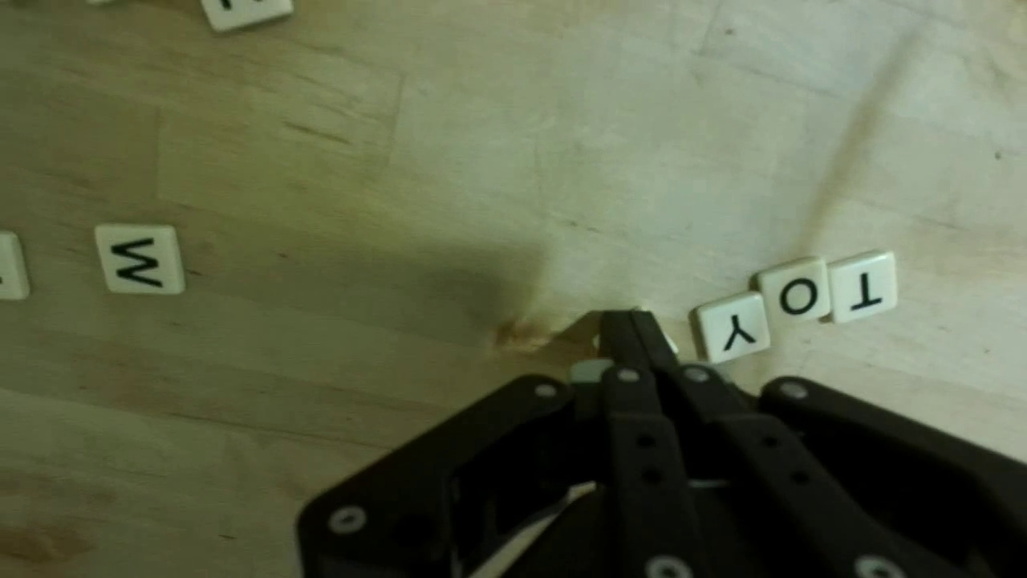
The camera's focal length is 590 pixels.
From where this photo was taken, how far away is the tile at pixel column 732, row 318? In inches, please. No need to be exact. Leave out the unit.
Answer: 7
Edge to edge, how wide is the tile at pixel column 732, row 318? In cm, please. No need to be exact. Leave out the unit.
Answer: 2
